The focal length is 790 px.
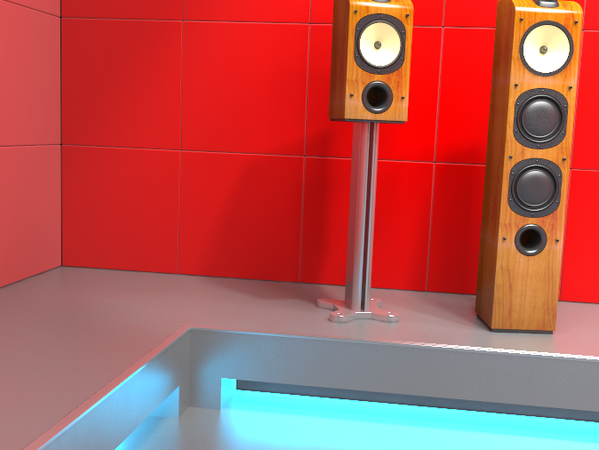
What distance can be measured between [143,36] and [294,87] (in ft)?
2.07

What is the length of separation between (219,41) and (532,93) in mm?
1271

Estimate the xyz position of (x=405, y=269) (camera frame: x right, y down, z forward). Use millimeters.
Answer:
(412, 174, 3045)

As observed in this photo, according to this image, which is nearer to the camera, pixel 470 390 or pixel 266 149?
pixel 470 390

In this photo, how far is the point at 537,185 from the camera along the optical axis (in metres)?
2.39

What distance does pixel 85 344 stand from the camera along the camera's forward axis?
216 cm

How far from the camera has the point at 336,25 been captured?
257 cm

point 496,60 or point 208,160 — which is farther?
point 208,160

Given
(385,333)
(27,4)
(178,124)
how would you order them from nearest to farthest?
1. (385,333)
2. (27,4)
3. (178,124)

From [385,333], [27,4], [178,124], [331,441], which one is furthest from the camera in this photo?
[178,124]

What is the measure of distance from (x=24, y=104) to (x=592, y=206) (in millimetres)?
2127

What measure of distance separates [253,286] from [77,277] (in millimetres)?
683

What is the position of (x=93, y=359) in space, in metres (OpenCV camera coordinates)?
(-0.53, 0.35, 2.03)

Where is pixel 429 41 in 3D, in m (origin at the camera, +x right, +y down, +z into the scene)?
(0.48, -0.68, 2.93)

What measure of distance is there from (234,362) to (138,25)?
147 centimetres

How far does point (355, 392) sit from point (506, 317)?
0.53 meters

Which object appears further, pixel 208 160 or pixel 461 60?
pixel 208 160

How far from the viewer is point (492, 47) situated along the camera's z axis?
2.90 meters

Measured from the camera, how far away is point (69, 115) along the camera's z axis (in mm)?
3201

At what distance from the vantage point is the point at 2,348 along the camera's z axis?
2.10 m

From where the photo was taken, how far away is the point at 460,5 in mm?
2901

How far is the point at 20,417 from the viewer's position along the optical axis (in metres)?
1.62

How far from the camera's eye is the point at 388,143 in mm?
3002
